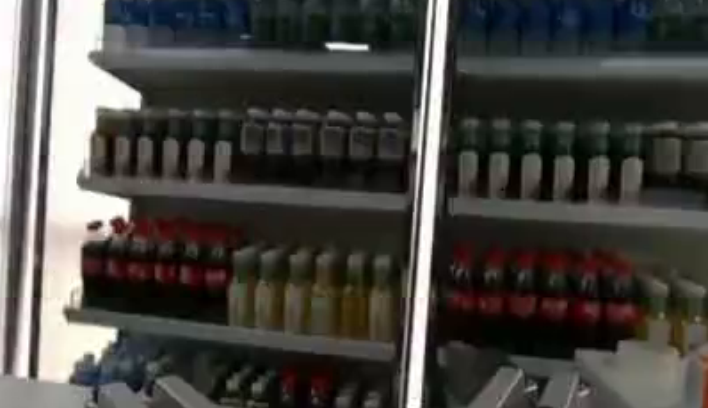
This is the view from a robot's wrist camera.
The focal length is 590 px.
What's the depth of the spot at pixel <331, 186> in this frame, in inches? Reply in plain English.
The estimated depth of the spot at pixel <331, 186> from the camera is 59.6in.

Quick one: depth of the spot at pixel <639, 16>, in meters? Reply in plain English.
Looking through the camera, the spot at pixel <639, 16> is about 1.443m away.

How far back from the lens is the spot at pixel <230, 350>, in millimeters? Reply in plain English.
The spot at pixel <230, 350> is at a depth of 1665mm.

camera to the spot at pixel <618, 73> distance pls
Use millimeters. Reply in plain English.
In this image, the depth of the spot at pixel <618, 73> is roughly 1379mm.

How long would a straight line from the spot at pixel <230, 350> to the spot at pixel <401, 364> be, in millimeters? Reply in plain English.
The vector from the spot at pixel <230, 350> to the spot at pixel <401, 364> has a length of 590mm.

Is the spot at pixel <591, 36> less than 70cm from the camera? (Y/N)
N

